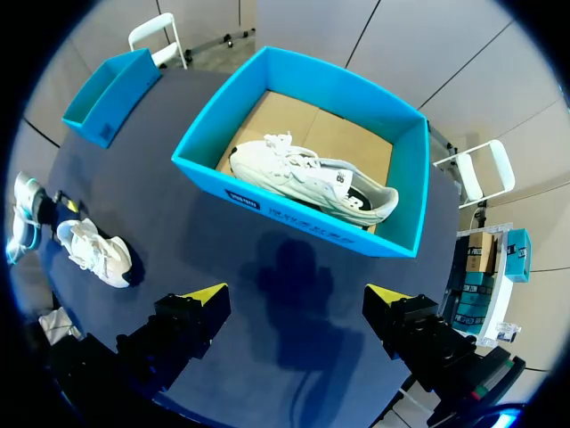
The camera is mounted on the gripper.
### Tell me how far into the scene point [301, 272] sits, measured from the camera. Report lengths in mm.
Point [301, 272] sits about 345 millimeters away.

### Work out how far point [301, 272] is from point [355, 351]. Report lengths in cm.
It comes to 23.6 centimeters.

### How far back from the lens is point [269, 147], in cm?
The depth is 28.7 centimeters.

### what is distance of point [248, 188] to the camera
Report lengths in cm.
21.1 centimeters, roughly.

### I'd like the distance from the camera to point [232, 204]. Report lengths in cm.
Point [232, 204] sits about 34.3 centimeters away.

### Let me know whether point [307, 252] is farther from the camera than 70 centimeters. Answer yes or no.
no

